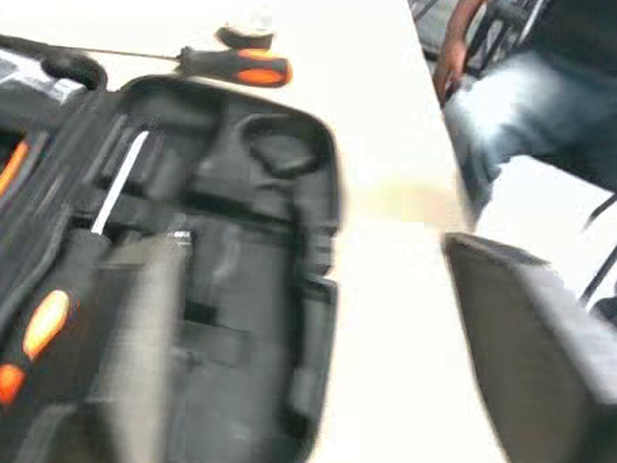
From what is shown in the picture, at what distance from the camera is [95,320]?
0.069 meters

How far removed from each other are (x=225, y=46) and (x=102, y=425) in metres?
0.381

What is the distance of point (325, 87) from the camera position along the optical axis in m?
0.419

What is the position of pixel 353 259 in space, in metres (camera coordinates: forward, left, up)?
(0.314, -0.025, -0.016)

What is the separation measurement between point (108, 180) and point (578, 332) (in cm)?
25.0

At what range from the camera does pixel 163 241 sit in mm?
95

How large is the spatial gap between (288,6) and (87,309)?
1.479 ft

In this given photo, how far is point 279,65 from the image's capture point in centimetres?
40.4

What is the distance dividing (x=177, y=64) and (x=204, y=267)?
18.0cm

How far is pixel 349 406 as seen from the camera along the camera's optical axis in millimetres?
254

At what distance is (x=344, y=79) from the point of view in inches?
17.16

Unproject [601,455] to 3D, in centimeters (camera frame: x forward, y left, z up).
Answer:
(6.9, -3.6, -2.8)

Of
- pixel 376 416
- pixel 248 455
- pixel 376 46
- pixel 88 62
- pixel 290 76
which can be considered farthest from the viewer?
pixel 376 46

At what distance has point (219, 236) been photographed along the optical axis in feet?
0.901

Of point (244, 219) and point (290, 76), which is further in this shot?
point (290, 76)

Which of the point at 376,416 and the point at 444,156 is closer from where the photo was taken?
the point at 376,416

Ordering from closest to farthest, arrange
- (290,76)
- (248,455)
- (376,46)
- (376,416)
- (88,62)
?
(248,455) → (376,416) → (88,62) → (290,76) → (376,46)

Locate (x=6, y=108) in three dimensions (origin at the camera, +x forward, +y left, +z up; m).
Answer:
(0.278, 0.163, 0.066)

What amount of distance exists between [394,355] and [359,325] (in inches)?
0.91

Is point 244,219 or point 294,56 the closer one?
point 244,219

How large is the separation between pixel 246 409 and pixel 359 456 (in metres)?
0.056

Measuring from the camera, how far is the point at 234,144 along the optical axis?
321 millimetres

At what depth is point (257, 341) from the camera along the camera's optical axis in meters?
0.248
